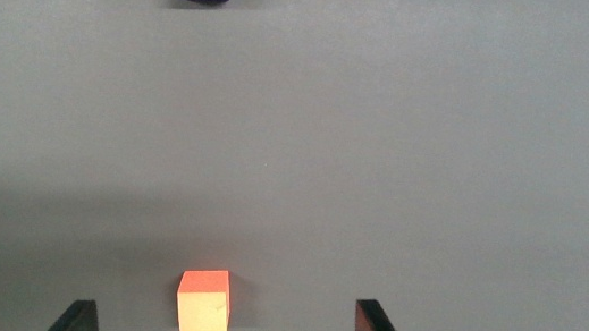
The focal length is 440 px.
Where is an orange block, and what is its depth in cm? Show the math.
Position in the image: (202, 295)
Edge pixels: (177, 303), (228, 303)
Span in the image = 228 − 177 = 51 px
Real span ≈ 6.3 cm
Distance from the camera = focal length × real span ÷ span in the image = 440 × 6.3 ÷ 51 = 54.4 cm
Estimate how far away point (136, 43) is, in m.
0.541
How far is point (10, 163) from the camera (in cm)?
57.4
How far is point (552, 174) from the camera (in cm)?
56.4
